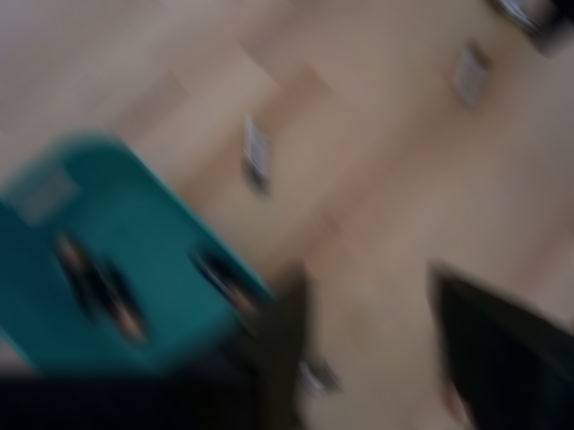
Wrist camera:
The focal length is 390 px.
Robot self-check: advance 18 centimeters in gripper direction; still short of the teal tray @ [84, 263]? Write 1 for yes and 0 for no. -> 0
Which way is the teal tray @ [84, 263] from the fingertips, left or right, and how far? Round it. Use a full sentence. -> The off-center distance of the teal tray @ [84, 263] from the gripper centerline is 17 centimeters to the left.
